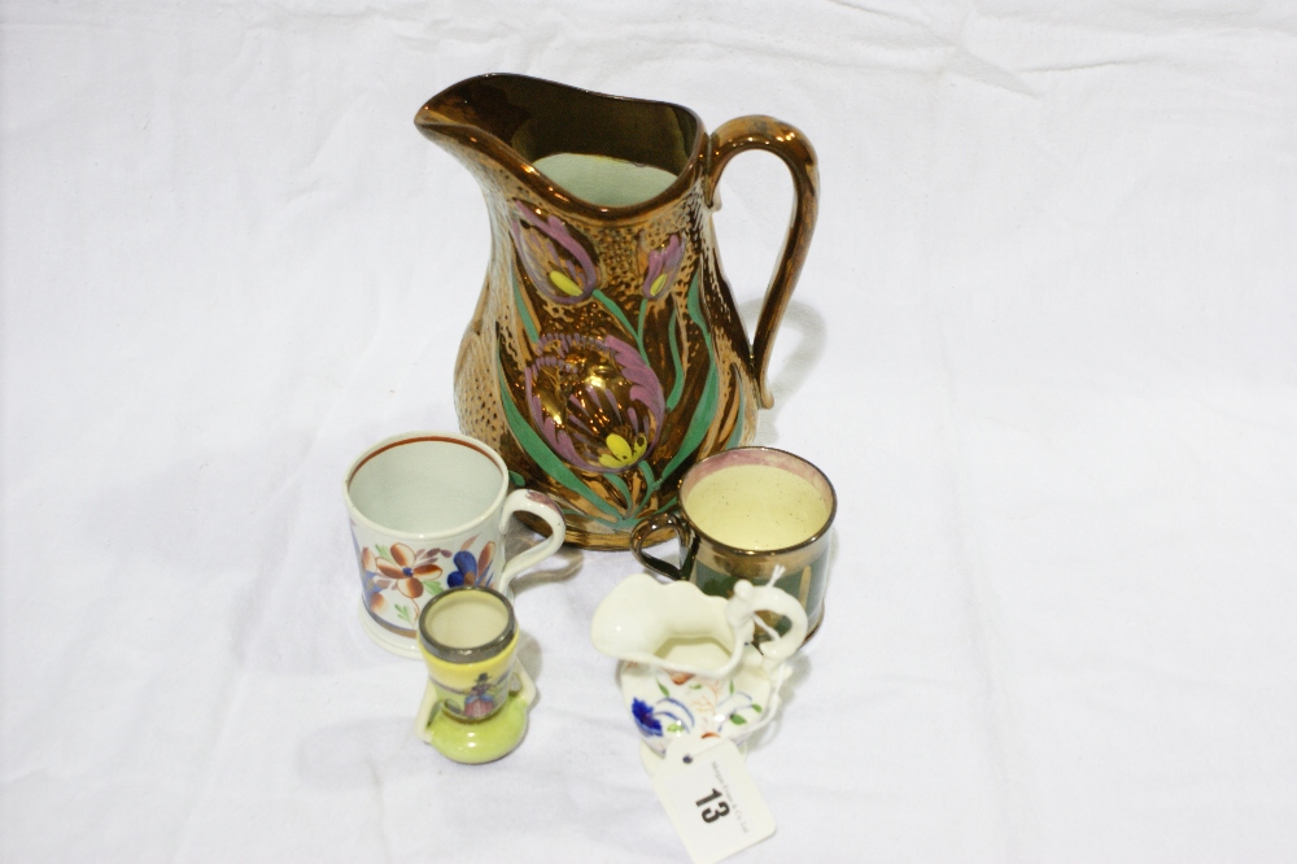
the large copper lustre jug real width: 0.188 m
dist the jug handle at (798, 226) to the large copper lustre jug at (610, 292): 0.092 m
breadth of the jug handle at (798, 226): 0.044 m
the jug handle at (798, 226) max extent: 0.118 m
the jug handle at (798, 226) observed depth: 0.730 m
